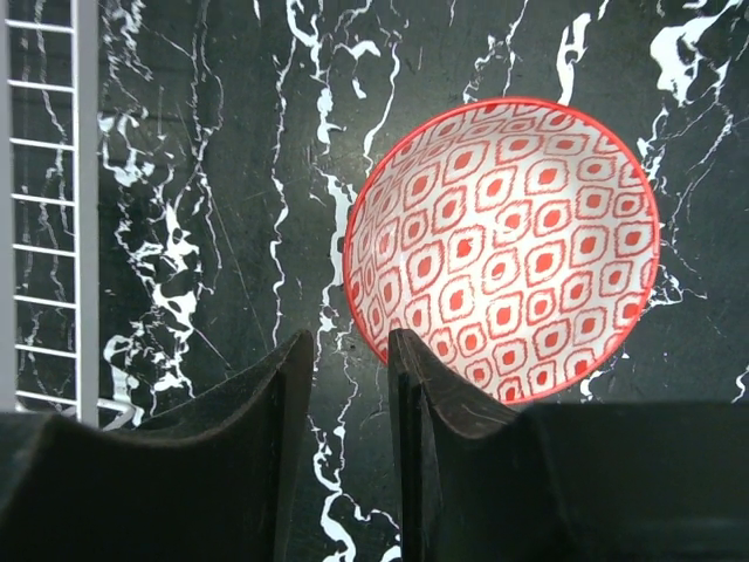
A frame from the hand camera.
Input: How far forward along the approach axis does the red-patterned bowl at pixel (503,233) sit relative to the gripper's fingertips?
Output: 72 millimetres
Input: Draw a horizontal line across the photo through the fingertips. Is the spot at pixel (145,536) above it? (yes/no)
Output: no
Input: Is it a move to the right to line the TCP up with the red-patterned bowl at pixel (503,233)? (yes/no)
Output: yes
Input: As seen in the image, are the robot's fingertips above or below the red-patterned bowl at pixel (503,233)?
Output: below
